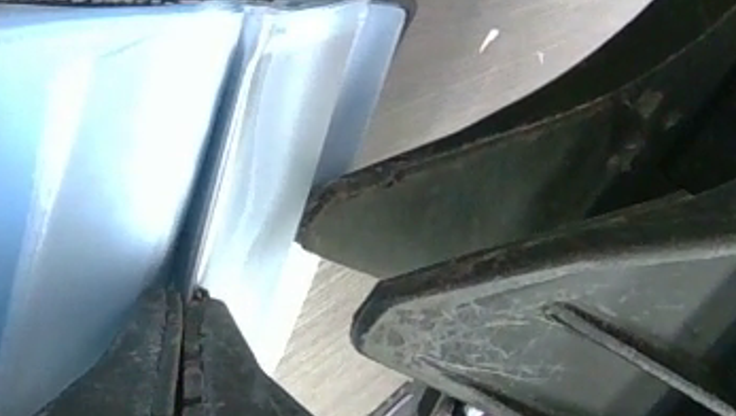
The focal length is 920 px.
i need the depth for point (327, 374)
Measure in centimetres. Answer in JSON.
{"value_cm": 32.3}
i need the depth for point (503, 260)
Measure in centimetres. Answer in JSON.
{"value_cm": 17.0}
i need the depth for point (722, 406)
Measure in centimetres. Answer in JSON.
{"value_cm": 18.8}
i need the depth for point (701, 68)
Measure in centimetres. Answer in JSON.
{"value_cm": 21.9}
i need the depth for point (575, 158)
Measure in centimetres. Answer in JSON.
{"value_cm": 21.5}
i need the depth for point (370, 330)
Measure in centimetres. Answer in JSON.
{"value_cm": 16.5}
